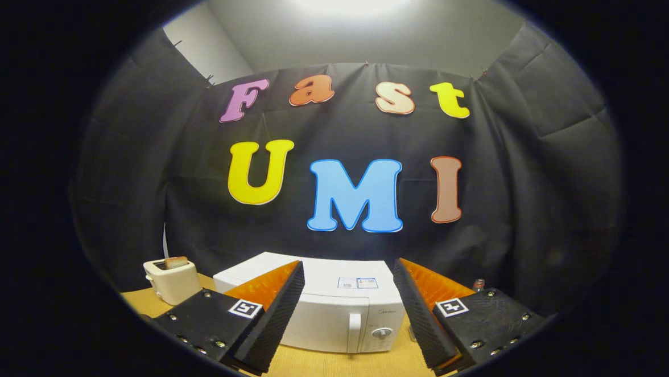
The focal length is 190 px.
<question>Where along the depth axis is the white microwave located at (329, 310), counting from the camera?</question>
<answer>~27.3 cm</answer>
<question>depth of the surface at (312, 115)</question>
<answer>~73.4 cm</answer>
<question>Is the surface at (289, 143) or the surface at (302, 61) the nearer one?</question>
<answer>The surface at (289, 143)</answer>
